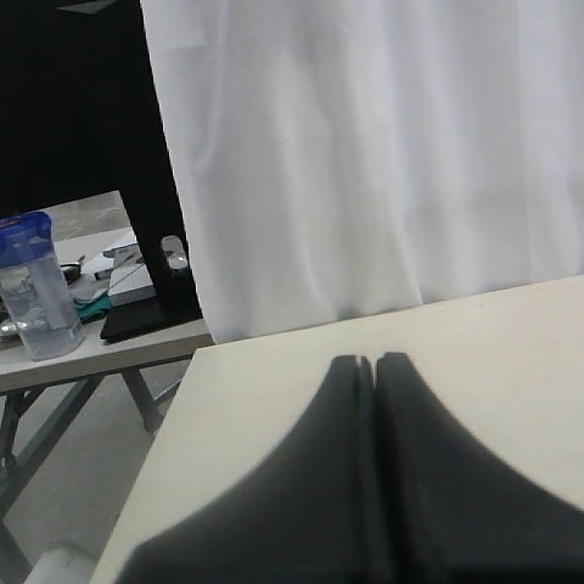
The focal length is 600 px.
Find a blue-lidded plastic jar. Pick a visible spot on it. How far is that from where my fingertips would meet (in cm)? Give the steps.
Where the fingertips would meet: pixel (378, 423), depth ≈ 12.0 cm
Blue-lidded plastic jar: pixel (18, 250), depth ≈ 72.5 cm
Forward = object depth - fingertip depth = 72.5 - 12.0 = 60.5 cm
Right of the fingertips ≈ -42.2 cm
Down from the fingertips ≈ -4.9 cm
Total distance = √(forward² + right² + down²) = √(60.5² + (-42.2)² + (-4.9)²) = 73.9 cm
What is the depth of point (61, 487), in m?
1.37
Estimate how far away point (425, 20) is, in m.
0.62
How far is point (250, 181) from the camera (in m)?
0.65
